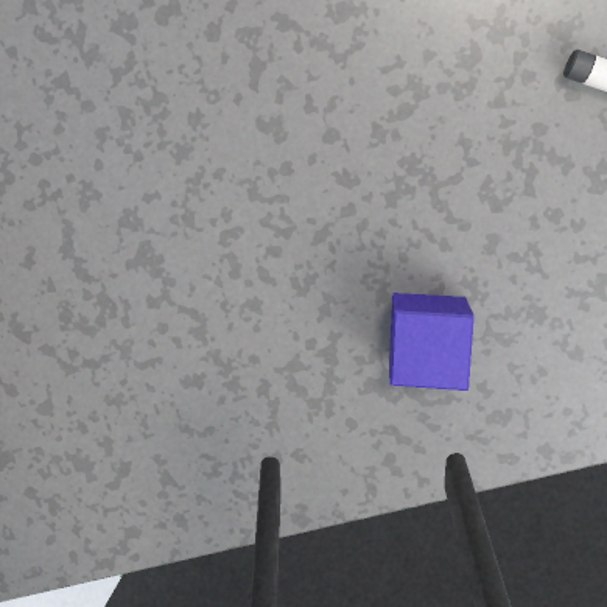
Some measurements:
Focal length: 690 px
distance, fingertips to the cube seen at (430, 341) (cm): 23
